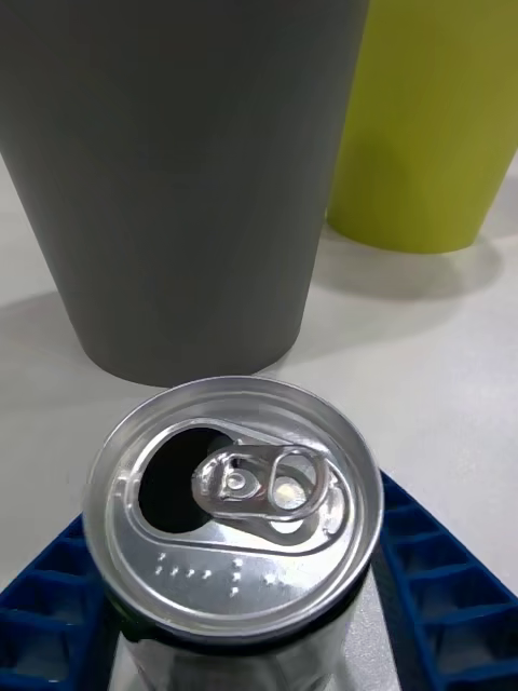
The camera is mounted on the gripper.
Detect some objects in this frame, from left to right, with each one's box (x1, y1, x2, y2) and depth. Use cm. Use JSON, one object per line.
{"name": "dark gray bin", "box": [0, 0, 368, 385], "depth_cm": 16.2}
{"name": "yellow-green bin", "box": [327, 0, 518, 253], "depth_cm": 33.3}

